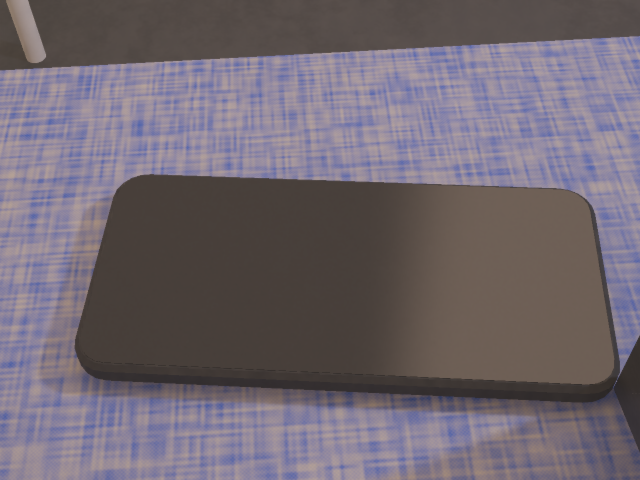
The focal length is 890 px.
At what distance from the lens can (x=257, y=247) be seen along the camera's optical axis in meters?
0.273

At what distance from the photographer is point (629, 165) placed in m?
0.302

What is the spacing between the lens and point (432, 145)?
30.9cm

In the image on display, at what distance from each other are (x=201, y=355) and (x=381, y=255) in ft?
0.204

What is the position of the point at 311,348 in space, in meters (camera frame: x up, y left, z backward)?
(-0.030, 0.002, -0.250)

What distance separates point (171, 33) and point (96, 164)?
107.4cm

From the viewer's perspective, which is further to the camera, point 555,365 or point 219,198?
point 219,198

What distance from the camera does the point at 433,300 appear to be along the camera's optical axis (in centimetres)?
26.0

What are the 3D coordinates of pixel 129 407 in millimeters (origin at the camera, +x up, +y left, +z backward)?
(-47, 53, -249)

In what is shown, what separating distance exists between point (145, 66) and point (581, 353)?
191mm

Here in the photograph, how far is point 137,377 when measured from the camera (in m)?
0.250

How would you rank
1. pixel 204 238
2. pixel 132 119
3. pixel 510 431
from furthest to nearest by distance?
1. pixel 132 119
2. pixel 204 238
3. pixel 510 431

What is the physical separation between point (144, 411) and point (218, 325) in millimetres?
31

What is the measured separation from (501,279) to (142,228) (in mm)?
111

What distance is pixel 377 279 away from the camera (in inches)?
10.41

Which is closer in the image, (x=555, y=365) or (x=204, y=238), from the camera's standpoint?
(x=555, y=365)

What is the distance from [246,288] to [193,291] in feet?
0.051

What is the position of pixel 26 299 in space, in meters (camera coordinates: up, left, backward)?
(-0.018, 0.090, -0.272)

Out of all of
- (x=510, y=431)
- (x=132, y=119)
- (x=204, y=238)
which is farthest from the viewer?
(x=132, y=119)

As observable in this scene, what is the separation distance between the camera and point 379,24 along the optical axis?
1.337 m

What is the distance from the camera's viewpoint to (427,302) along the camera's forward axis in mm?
259

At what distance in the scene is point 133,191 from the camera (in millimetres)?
287

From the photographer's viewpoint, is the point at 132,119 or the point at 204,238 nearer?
the point at 204,238
